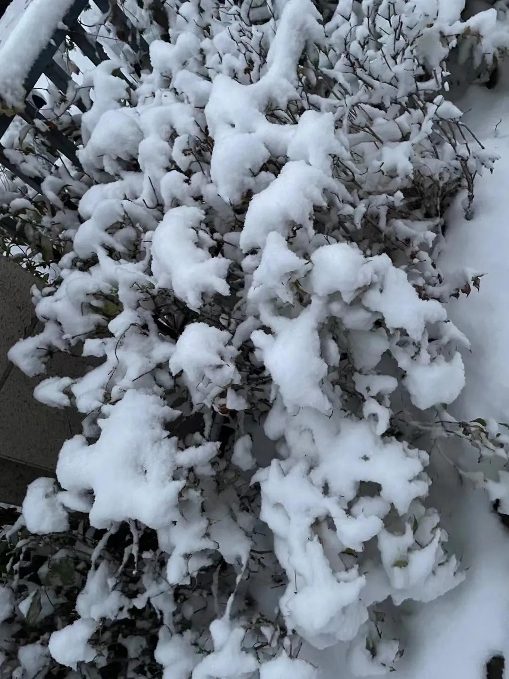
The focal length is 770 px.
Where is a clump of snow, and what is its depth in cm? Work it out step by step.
Location: (44, 508)
Opposite edges: (36, 478), (51, 532)
Size in pixels = √((51 − 36)² + (532 − 478)²) = 56 px
Actual size ≈ 9.0 cm
Distance = focal length × actual size ÷ size in pixels = 770 × 9.0 ÷ 56 = 123.8 cm
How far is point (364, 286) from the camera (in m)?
1.090
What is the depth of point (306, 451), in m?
1.199
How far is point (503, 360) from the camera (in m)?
1.275
